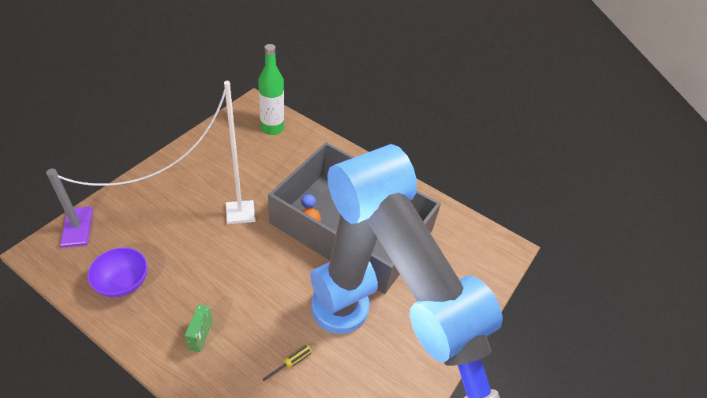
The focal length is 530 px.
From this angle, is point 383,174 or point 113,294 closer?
point 383,174

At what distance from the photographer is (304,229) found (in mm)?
1399

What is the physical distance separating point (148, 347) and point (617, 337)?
6.692ft

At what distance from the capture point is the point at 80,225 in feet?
4.604

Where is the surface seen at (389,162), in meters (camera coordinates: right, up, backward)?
(0.061, 0.062, -0.902)

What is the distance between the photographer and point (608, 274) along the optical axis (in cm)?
261.9

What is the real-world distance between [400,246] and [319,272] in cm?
33.7

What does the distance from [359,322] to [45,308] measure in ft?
5.334

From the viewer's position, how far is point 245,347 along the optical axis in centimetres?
123.8

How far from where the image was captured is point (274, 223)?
1471 mm

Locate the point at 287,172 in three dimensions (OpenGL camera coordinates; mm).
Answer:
(-200, 80, -1620)

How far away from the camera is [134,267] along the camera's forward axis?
134.0 centimetres

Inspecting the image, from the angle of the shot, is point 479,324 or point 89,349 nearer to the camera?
point 479,324

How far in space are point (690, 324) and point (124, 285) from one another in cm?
244.6

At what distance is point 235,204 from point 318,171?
26.0cm

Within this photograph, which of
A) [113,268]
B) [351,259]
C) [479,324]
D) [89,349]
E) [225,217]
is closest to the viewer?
[479,324]

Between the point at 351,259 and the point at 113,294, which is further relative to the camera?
the point at 113,294

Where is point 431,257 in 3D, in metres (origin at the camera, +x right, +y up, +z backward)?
(0.130, -0.099, -0.897)

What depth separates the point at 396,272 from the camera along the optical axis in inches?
53.33

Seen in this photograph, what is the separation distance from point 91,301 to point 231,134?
0.522 metres

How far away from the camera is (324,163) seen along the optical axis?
159.6 cm

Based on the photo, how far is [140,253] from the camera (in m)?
1.319

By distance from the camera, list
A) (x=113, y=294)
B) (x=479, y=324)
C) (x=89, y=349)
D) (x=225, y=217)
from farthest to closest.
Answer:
1. (x=89, y=349)
2. (x=225, y=217)
3. (x=113, y=294)
4. (x=479, y=324)
